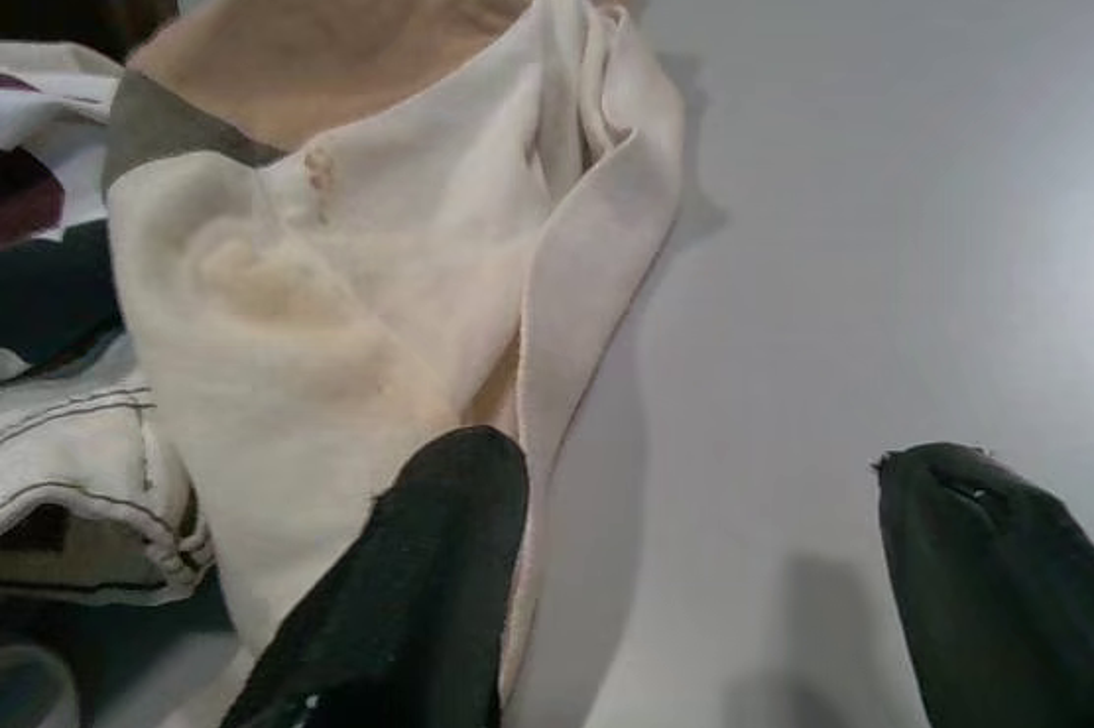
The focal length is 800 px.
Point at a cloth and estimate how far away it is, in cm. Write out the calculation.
Location: (404, 256)
Edges: (116, 254), (614, 325)
Apparent size = sqrt((614 - 116)^2 + (325 - 254)^2) = 503 px
Physical size: about 10.4 cm
Depth = focal length * physical size / apparent size = 800 * 10.4 / 503 = 16.5 cm
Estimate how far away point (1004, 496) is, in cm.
7.9
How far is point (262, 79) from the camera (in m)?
0.19
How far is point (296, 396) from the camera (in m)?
0.15
